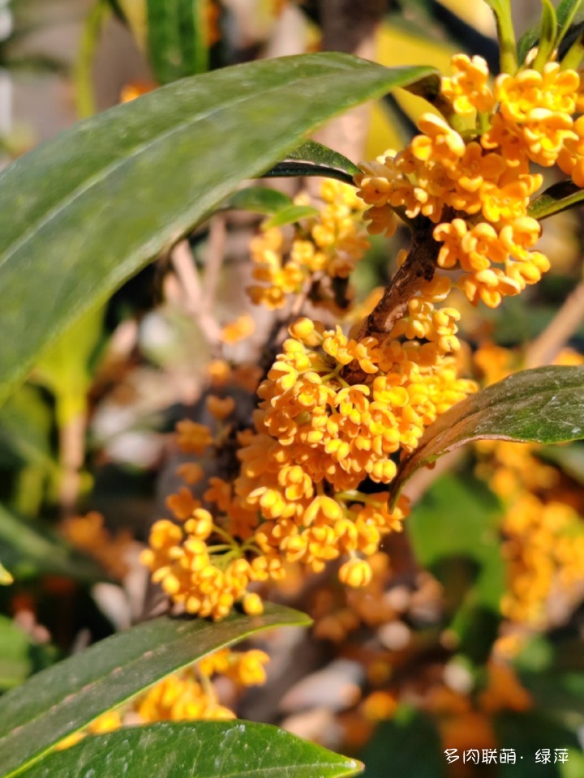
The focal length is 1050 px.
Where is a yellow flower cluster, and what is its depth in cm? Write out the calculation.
Pixel: (482, 173)
Edge pixels: (438, 263), (547, 64)
Apparent span = sqrt((547 - 438)**2 + (263 - 64)**2) = 227 px
Actual span ~ 3.6 cm
Distance from the camera = focal length * actual span / apparent span = 1050 * 3.6 / 227 = 16.7 cm
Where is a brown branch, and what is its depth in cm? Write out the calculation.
Pixel: (398, 293)
Edge pixels: (346, 379), (431, 225)
Apparent span = sqrt((431 - 346)**2 + (379 - 225)**2) = 176 px
Actual span ~ 3.0 cm
Distance from the camera = focal length * actual span / apparent span = 1050 * 3.0 / 176 = 17.9 cm
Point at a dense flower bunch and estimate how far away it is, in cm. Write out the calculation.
Pixel: (184, 694)
Edge pixels: (57, 745), (268, 658)
Apparent span = sqrt((268 - 57)**2 + (745 - 658)**2) = 228 px
Actual span ~ 4.9 cm
Distance from the camera = focal length * actual span / apparent span = 1050 * 4.9 / 228 = 22.6 cm
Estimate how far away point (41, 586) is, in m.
0.32
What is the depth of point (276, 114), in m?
0.15
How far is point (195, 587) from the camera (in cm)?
21.0
